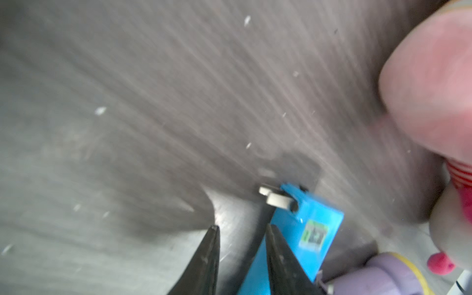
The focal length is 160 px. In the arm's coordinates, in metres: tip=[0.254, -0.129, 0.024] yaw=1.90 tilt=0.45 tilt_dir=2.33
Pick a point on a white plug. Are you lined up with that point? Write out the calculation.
White plug: pixel (275, 200)
Spot straight below the gripper: (234, 222)
Error right in the picture ≈ 0.019 m
Error up in the picture ≈ 0.020 m
Picture right, in the arm's axes = (cos(yaw), sin(yaw)) = (cos(1.90), sin(1.90)) = (-0.323, 0.946)
Picture up, in the arm's axes = (-sin(yaw), cos(yaw)) = (-0.946, -0.323)
Move = error right * picture right + error up * picture up = 0.019 * (-0.323, 0.946) + 0.020 * (-0.946, -0.323) = (-0.025, 0.012) m
New position = tip + move = (0.254, -0.129) + (-0.025, 0.012) = (0.229, -0.117) m
Distance to move = sqrt((-0.025)^2 + 0.012^2) = 0.028 m
Lined up (within 0.02 m)? 0.028 >= 0.02, so no
